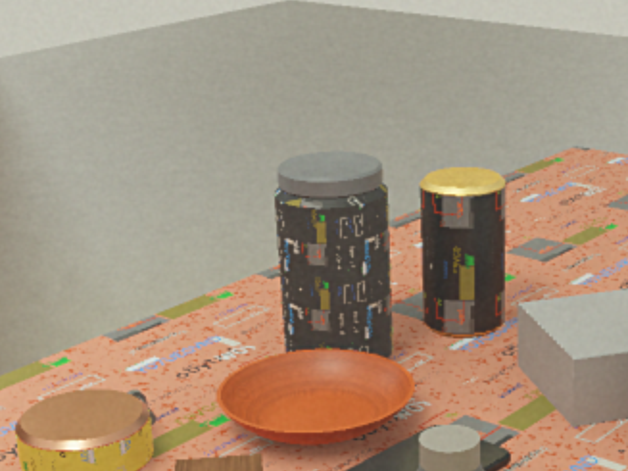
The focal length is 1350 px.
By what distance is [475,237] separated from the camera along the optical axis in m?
1.019

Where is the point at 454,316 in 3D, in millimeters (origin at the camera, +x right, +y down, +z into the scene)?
(109, 62, 1041)

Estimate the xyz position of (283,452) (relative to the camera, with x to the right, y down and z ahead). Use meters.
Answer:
(-0.020, 0.143, 0.883)

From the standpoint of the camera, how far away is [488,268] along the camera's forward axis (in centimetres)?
103.1

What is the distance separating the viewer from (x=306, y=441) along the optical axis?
2.831ft

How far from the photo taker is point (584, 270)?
1.182 metres

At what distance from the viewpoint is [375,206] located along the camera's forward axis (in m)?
0.961

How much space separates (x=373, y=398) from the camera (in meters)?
0.938

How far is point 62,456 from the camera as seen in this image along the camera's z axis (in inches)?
33.00

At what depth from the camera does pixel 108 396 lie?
2.947 ft

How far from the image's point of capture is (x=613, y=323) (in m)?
0.929

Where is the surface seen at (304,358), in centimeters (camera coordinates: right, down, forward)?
(-0.7, 8.9, 97.5)
